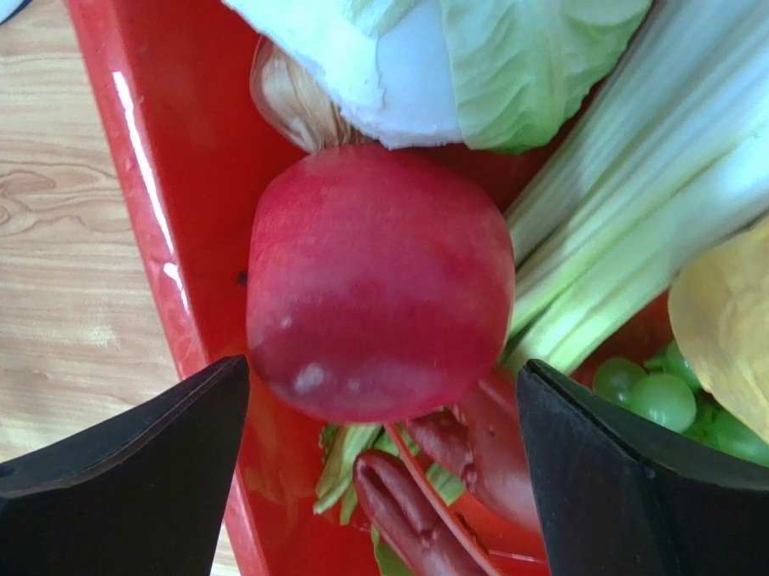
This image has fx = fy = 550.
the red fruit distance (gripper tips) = 1.3 in
